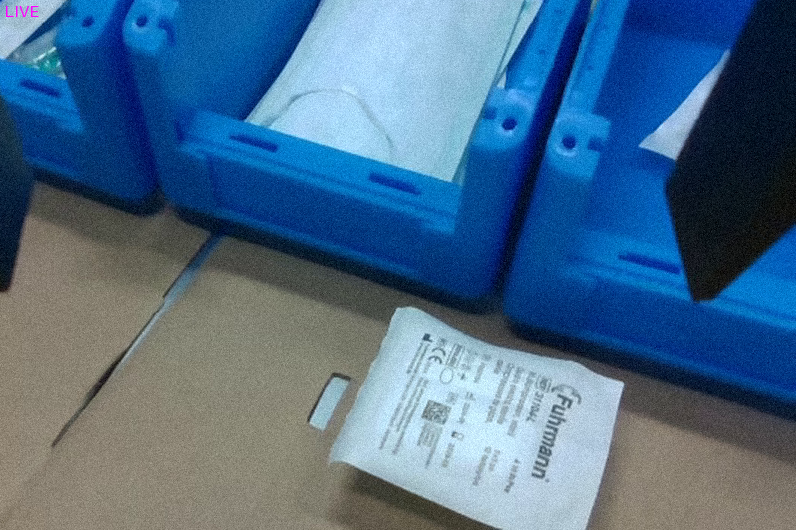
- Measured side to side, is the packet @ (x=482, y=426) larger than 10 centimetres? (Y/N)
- N.
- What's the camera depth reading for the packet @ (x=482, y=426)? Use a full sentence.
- The packet @ (x=482, y=426) lies at roughly 31.5 centimetres from the camera.
